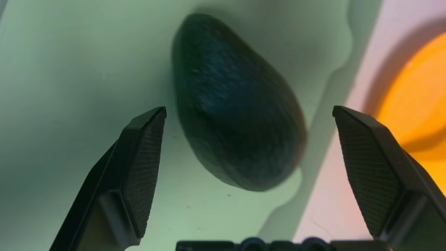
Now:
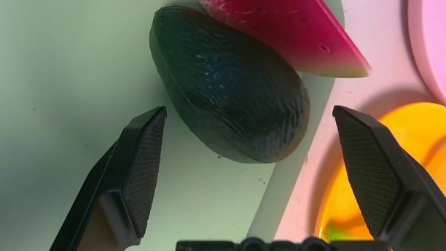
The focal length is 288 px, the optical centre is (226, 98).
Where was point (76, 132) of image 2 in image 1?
[144, 54]
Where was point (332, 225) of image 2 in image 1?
hidden
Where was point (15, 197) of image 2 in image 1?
[97, 112]
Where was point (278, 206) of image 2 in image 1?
[327, 130]
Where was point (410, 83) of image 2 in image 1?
out of view
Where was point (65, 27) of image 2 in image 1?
out of view
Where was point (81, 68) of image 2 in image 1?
out of view
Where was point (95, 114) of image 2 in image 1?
[160, 37]
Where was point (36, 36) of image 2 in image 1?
out of view
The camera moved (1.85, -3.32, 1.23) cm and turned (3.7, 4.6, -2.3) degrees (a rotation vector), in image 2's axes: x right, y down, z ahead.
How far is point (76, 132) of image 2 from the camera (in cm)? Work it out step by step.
Same point in image 1: (144, 54)
Lens distortion: small
Corrected for the turn = (144, 54) rotated by (-3.7, -4.6, 2.3) degrees = (121, 68)
Shift in y = 68 - 132 = -64 px
Pixels from centre = 68 - 98 = -30 px
Depth = (focal length * move down - pixels from centre * move ahead) / shift = (288 * (-3.32) - (-30) * 1.23) / (-64) = (-956.16 - (-36.9)) / (-64) = -919.26 / (-64) = 14.4 cm
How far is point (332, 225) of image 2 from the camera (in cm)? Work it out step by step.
Same point in image 1: hidden, so can't triangulate
Depth by eye ~ 19.9 cm
